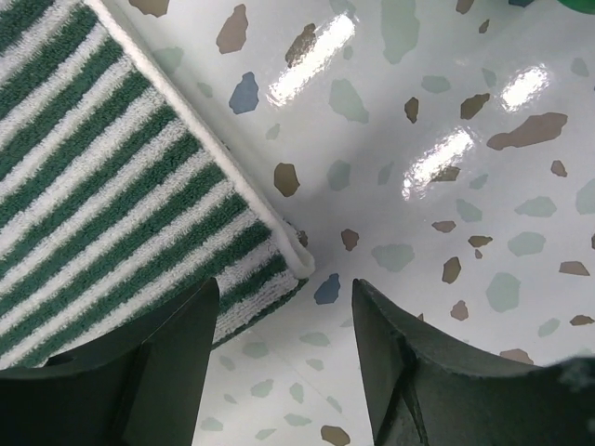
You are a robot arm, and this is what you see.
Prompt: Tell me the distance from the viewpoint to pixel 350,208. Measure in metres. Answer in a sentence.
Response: Pixel 350,208 sits about 0.172 m away.

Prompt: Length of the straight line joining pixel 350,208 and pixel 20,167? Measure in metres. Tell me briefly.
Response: About 0.160 m apart.

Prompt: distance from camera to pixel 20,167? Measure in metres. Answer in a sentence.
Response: Pixel 20,167 sits about 0.174 m away.

